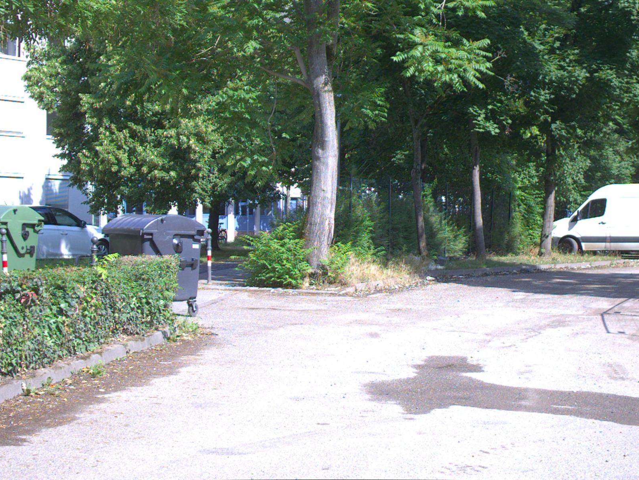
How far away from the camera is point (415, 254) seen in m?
32.4

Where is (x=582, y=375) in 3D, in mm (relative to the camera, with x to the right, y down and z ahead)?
(2839, 1447, 14742)

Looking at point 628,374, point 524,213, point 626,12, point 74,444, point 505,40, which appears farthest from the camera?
point 524,213

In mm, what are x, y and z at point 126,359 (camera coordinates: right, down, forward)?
(-1915, 1174, 13614)

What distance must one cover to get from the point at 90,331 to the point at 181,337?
9.87 ft

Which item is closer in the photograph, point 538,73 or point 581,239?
point 538,73

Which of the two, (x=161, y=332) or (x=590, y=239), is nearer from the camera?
(x=161, y=332)

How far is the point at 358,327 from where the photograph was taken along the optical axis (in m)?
20.0

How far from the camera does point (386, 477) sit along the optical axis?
8.64 m

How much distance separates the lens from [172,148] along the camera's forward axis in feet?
133

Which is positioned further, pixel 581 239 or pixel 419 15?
pixel 581 239

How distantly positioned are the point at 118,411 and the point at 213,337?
6579 mm

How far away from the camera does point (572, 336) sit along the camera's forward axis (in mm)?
19583

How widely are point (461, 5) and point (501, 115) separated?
5297 mm

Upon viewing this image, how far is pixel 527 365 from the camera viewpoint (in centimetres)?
1559

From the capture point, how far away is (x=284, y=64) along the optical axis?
87.0 ft

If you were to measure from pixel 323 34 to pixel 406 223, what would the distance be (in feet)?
24.7

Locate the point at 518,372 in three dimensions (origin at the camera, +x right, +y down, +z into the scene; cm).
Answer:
(216, 142, 1478)

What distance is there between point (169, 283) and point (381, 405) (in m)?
4.59

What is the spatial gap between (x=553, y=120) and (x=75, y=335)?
26868mm

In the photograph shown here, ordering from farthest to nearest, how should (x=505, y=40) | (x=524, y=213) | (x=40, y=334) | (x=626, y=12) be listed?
(x=524, y=213), (x=626, y=12), (x=505, y=40), (x=40, y=334)

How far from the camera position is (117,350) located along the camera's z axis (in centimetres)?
1378

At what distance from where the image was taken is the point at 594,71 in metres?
35.1
